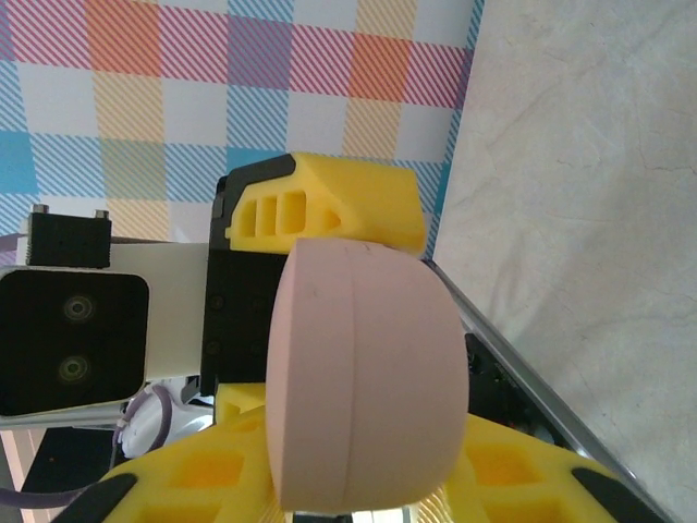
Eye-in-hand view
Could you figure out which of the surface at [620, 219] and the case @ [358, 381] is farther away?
surface at [620, 219]
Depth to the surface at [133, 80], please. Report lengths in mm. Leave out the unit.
576
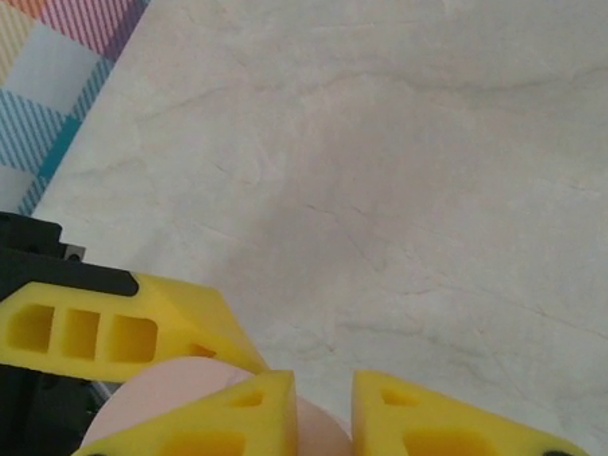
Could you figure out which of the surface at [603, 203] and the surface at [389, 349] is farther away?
surface at [389, 349]
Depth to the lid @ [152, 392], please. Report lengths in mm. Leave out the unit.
107
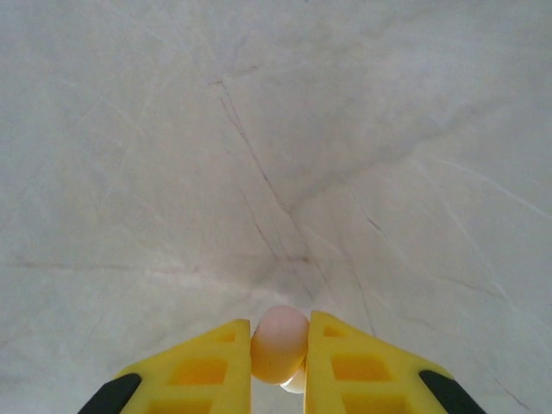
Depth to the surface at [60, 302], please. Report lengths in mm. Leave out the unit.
120
